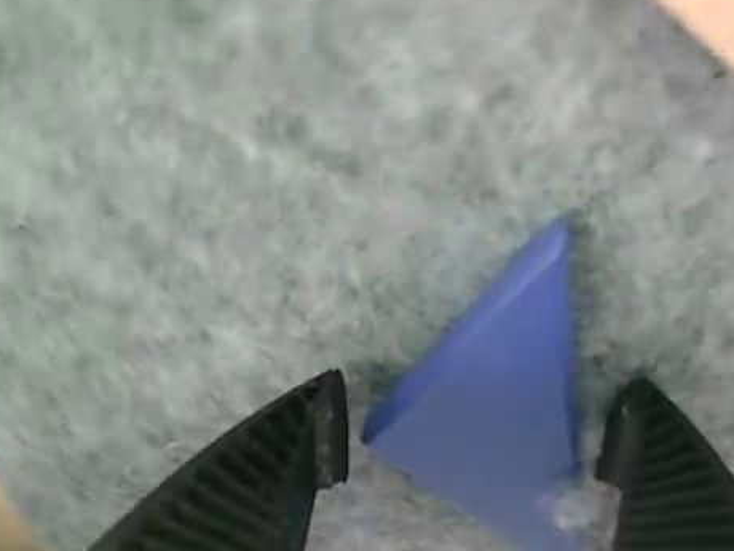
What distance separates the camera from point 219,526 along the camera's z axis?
9.1 cm

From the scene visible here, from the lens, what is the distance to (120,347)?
124 millimetres

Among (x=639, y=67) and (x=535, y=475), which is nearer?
(x=639, y=67)

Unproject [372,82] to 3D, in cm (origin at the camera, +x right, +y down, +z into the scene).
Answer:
(0.1, -2.6, 9.6)

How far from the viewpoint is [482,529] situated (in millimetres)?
131

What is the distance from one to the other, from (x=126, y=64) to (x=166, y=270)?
0.104 ft

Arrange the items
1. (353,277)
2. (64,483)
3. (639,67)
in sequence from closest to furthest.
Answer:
(639,67), (353,277), (64,483)

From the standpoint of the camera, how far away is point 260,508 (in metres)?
0.095

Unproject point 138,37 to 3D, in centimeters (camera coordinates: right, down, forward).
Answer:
(-3.1, -3.2, 9.9)

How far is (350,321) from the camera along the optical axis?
11.5 centimetres

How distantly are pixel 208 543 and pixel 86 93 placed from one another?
63mm

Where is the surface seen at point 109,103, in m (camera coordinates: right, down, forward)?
(-0.036, -0.024, 0.104)

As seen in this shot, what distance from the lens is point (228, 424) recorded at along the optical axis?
128 mm

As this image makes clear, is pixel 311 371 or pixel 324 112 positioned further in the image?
pixel 311 371

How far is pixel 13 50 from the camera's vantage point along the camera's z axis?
0.336 feet

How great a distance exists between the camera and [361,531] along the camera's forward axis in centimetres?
13.6

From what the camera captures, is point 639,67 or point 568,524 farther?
point 568,524

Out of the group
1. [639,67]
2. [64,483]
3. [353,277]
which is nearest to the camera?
[639,67]

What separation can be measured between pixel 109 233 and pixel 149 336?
0.019 metres

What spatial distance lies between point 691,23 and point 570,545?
0.285ft

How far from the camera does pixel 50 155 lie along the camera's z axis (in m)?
0.109

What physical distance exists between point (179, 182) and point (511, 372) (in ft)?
0.186
